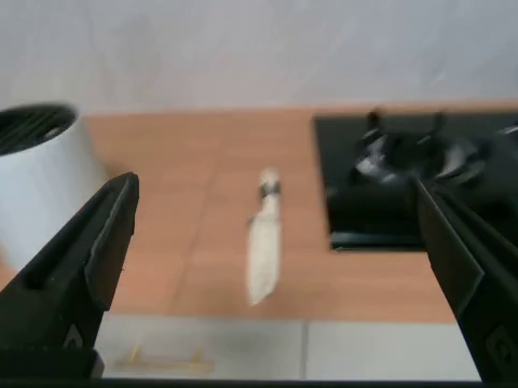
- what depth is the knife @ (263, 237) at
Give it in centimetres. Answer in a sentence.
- In camera coordinates, the knife @ (263, 237) has a depth of 47.9 centimetres.
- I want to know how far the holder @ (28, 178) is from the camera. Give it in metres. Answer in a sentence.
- In this image, the depth of the holder @ (28, 178) is roughly 0.374 metres.
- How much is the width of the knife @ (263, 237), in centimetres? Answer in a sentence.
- The knife @ (263, 237) is roughly 4.7 centimetres across.
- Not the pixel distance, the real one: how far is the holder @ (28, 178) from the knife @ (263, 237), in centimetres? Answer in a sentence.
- The holder @ (28, 178) and the knife @ (263, 237) sit about 28.7 centimetres from each other.
